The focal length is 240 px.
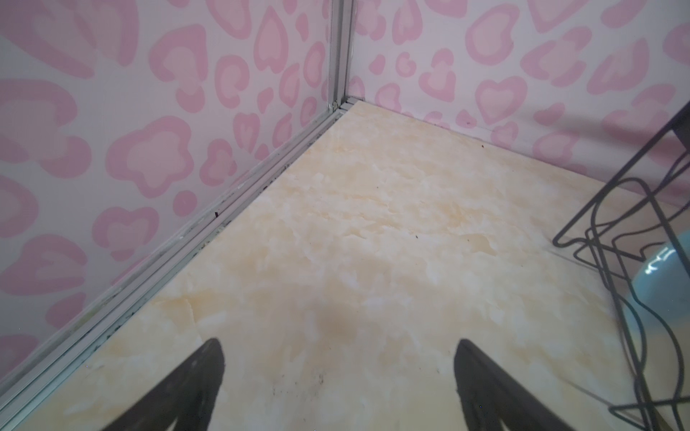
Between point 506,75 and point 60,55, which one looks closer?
point 60,55

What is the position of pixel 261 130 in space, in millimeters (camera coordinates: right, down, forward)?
(-121, -129, 391)

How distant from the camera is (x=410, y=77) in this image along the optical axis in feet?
1.489

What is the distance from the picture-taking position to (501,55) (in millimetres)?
373

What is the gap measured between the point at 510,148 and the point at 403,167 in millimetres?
236

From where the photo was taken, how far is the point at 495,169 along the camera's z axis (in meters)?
0.376

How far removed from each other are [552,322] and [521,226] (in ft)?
0.378

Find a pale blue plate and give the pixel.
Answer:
(668, 276)

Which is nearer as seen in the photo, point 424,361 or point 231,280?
point 424,361

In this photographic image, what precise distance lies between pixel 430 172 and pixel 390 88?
0.722 ft

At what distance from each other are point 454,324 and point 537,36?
395 mm

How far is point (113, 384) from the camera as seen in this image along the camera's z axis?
0.601 feet

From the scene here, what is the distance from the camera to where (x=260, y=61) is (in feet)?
1.104

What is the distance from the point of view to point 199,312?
0.219 metres

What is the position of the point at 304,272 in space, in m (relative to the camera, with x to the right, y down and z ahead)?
(-0.032, 0.055, 0.249)

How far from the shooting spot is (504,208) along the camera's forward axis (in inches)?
12.80

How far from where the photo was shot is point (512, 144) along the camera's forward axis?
1.431 feet

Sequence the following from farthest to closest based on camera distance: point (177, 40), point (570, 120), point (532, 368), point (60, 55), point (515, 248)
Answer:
point (570, 120) > point (515, 248) > point (177, 40) > point (532, 368) > point (60, 55)
